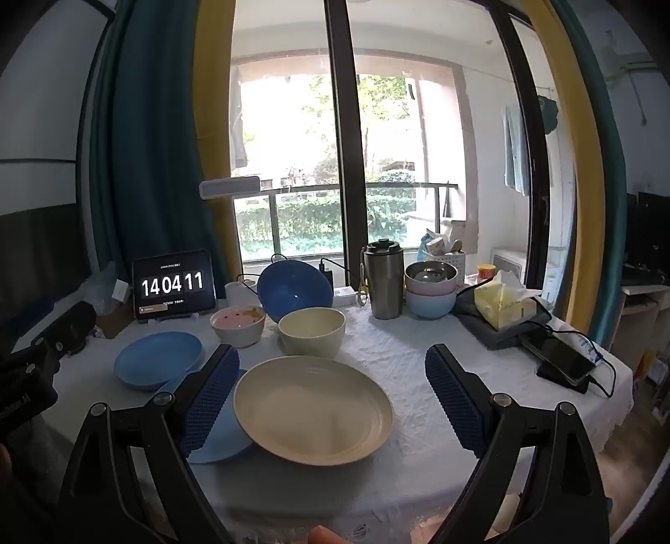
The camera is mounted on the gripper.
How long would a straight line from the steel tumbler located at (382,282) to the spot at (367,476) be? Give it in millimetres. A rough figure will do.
396mm
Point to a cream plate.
(314,407)
